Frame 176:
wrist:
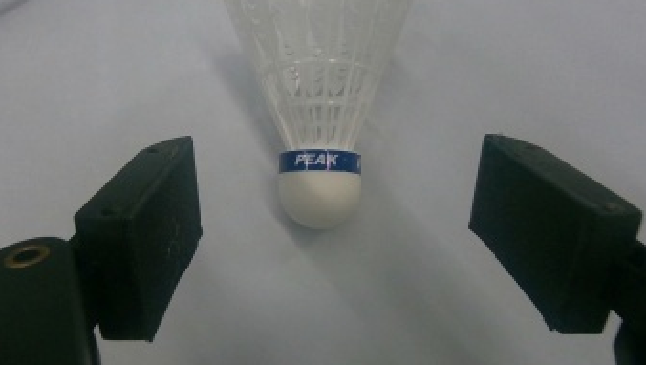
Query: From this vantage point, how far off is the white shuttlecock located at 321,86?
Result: The camera is 10.2 cm from the white shuttlecock located at 321,86.
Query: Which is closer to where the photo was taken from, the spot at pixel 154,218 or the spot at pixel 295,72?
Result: the spot at pixel 154,218
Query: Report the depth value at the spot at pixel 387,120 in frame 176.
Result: The depth is 15.4 cm.
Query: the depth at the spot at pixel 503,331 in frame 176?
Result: Looks like 12.8 cm.
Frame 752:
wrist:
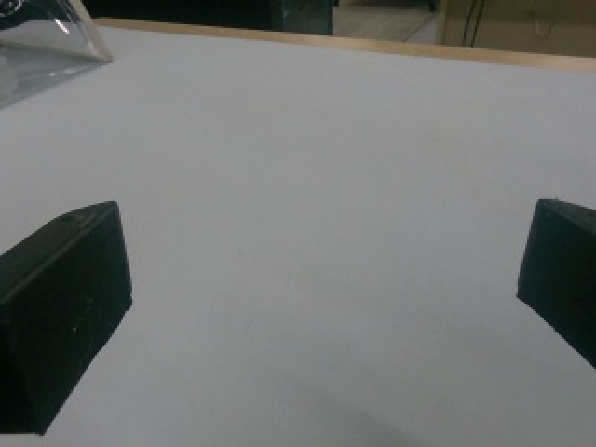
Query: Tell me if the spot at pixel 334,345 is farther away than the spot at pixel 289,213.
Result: no
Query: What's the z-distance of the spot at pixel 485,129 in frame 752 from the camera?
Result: About 28.3 cm.
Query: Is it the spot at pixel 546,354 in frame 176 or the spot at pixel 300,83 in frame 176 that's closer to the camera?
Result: The nearer one is the spot at pixel 300,83 in frame 176.
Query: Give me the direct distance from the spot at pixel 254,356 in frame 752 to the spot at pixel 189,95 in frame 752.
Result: I get 27.4 cm.
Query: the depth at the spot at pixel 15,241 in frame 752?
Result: I'd estimate 22.8 cm.
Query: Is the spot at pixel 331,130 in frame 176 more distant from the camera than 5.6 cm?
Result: yes
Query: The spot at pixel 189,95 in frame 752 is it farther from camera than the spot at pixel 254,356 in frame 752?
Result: yes
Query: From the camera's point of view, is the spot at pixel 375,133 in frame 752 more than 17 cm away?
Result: yes
